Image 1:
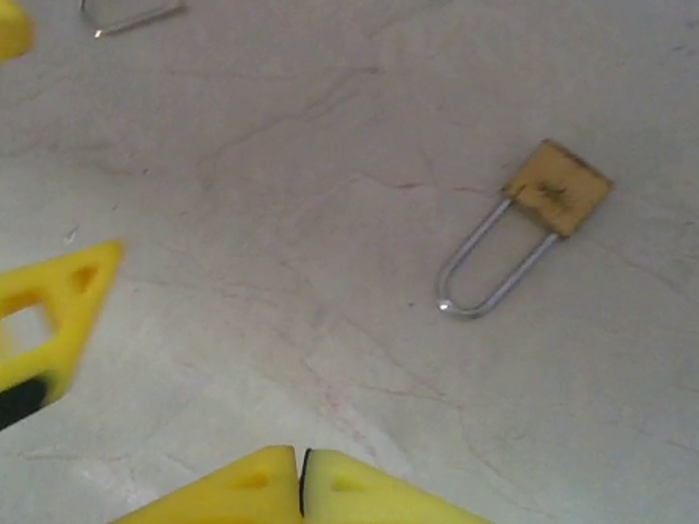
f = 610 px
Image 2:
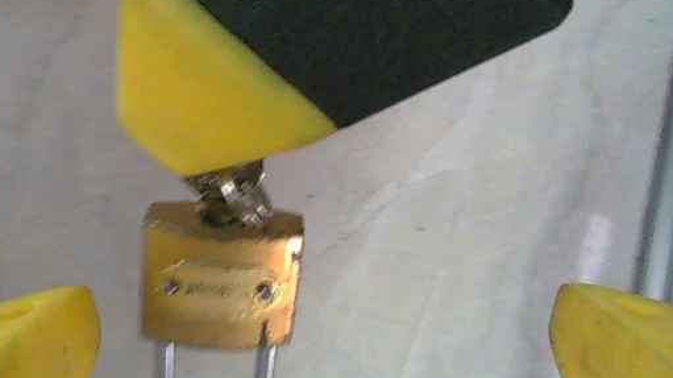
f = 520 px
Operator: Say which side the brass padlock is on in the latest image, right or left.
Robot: Left
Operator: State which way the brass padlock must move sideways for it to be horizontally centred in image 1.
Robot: Left
